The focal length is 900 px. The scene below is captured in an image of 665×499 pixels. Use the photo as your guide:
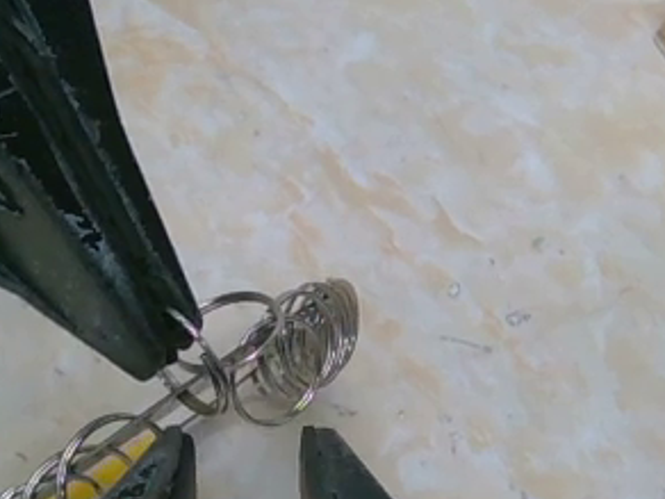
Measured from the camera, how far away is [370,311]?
12.10 inches

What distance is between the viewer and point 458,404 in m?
0.30

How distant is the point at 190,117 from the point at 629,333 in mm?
182

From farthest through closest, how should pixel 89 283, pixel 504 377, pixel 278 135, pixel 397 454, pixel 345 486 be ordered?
pixel 278 135
pixel 504 377
pixel 397 454
pixel 89 283
pixel 345 486

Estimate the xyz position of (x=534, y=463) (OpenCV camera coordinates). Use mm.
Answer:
(66, 71, 293)

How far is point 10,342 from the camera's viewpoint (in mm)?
260

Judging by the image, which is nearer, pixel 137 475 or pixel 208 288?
pixel 137 475

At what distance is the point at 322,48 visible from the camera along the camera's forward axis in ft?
1.23

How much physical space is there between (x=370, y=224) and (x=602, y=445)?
0.11 metres

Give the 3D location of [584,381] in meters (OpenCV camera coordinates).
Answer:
(0.089, 0.047, 0.319)

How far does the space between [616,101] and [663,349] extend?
128 mm

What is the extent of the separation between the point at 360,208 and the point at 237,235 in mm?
50

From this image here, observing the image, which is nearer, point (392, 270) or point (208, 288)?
point (208, 288)

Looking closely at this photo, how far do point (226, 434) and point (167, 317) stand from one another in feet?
0.43

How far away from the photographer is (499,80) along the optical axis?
0.40m

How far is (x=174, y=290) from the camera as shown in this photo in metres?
0.14

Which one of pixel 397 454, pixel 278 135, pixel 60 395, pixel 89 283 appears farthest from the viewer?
pixel 278 135

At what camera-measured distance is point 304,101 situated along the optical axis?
35.5 cm

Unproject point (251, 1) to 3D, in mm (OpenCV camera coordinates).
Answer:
(-34, -102, 379)

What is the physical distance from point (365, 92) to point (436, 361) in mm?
122

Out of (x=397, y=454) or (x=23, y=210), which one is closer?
(x=23, y=210)

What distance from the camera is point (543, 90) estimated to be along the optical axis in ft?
1.33

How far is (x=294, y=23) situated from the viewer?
1.246 feet
